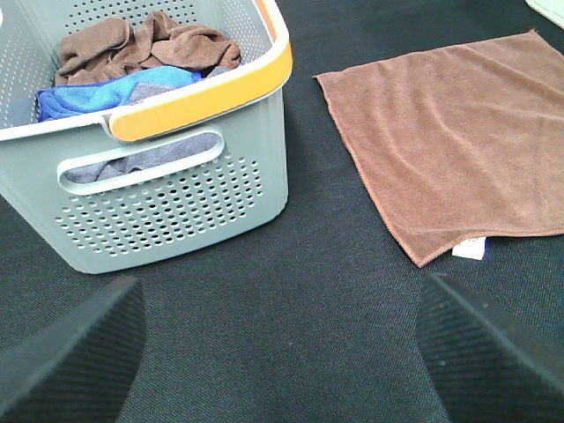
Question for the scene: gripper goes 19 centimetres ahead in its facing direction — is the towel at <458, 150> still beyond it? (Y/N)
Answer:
Y
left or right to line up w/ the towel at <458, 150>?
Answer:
Right
